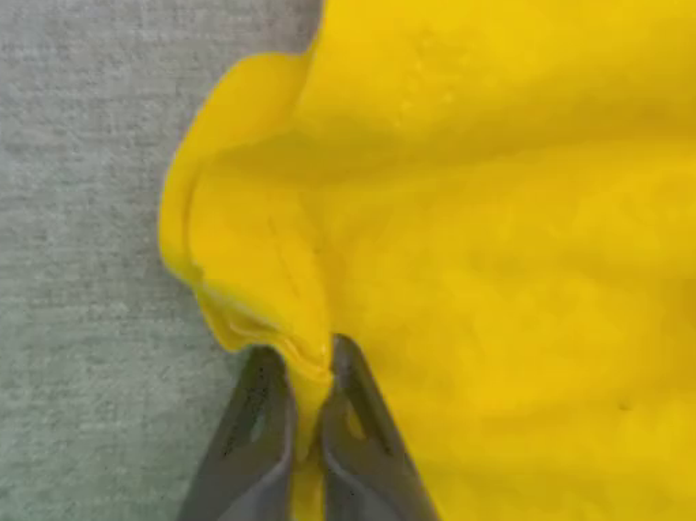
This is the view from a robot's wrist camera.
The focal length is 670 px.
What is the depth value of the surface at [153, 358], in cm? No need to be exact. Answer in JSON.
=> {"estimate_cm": 9}
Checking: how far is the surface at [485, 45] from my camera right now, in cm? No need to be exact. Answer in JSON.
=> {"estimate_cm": 9}
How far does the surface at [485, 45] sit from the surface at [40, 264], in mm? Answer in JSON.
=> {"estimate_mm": 67}
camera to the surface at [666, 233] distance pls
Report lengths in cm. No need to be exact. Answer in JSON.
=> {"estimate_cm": 11}
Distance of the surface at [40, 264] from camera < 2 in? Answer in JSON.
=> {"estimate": false}
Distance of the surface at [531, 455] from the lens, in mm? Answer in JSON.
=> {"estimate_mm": 99}
